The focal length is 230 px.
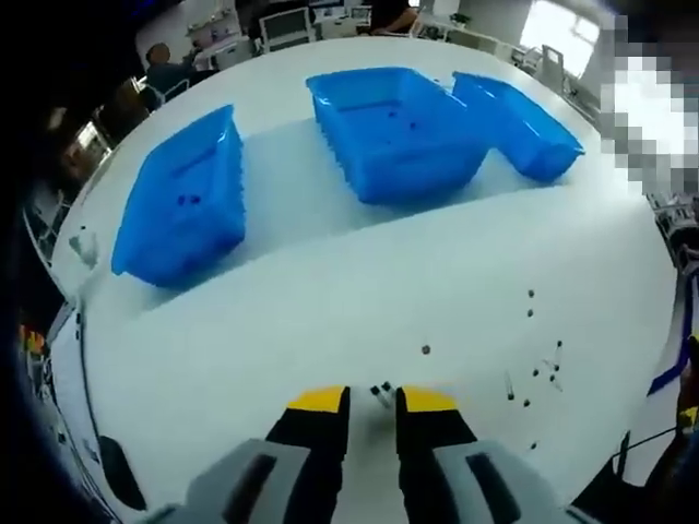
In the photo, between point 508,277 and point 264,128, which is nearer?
point 508,277

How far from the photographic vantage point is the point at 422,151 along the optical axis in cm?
12.5

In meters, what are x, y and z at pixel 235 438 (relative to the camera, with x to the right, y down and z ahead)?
(-0.086, 0.102, 0.108)

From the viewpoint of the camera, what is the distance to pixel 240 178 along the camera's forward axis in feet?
0.57

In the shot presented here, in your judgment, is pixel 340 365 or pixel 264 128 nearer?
pixel 340 365

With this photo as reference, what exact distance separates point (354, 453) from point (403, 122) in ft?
0.95

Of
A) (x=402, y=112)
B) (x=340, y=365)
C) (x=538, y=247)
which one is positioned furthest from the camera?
(x=402, y=112)

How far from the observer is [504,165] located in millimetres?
189

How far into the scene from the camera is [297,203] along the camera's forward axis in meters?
0.17

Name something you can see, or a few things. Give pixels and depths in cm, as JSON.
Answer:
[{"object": "white table", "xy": [328, 295], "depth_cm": 14.2}]

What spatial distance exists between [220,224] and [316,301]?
0.09 metres

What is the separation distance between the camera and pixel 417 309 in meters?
0.14

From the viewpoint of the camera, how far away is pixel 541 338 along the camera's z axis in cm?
13.0

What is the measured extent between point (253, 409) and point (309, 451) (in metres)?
0.08

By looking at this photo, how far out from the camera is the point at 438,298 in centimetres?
14.1

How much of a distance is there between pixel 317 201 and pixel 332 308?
85 mm

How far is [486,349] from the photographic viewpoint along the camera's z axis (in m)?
0.13

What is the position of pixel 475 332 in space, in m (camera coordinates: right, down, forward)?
(0.070, 0.032, 0.133)
